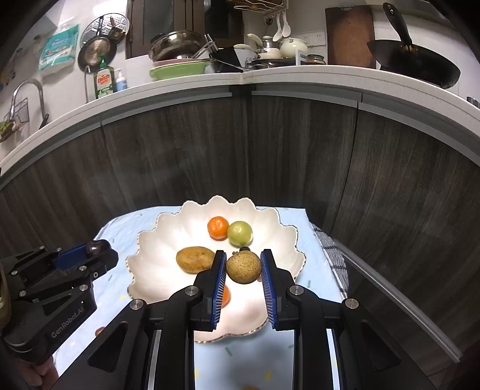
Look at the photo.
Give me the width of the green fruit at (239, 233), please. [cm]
Best guess: 5 centimeters.
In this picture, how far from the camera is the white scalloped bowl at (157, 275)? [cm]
It's roughly 29 centimeters from the lens.
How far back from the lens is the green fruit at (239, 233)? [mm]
It's roughly 334 millimeters from the lens.
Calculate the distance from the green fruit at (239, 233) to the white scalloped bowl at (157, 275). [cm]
17 centimeters or so.
